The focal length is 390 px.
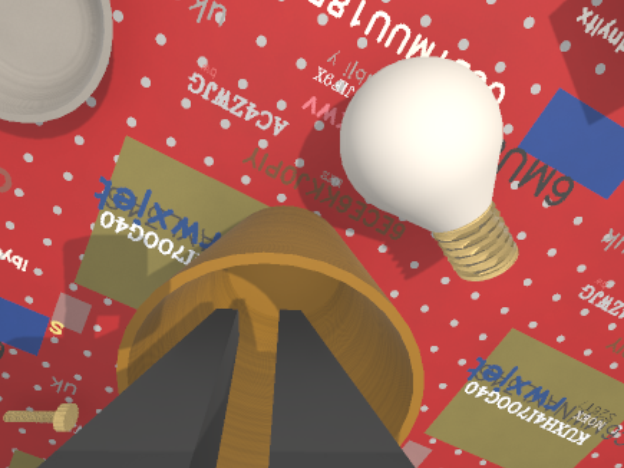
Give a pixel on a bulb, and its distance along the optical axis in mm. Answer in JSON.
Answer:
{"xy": [432, 158], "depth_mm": 118}

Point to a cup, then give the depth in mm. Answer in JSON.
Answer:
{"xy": [258, 313], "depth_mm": 194}

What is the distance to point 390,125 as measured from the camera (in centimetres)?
11.9

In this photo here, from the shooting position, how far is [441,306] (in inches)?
7.90

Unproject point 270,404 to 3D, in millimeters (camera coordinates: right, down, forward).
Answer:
(-17, 68, 153)

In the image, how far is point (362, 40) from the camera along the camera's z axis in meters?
0.157

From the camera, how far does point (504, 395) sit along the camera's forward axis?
0.221m

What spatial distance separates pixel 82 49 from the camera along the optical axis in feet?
0.499

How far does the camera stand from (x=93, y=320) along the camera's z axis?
20.1cm

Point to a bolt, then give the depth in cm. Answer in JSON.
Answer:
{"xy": [59, 418], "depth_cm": 20.8}

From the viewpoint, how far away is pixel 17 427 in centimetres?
22.5

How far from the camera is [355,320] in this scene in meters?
0.163
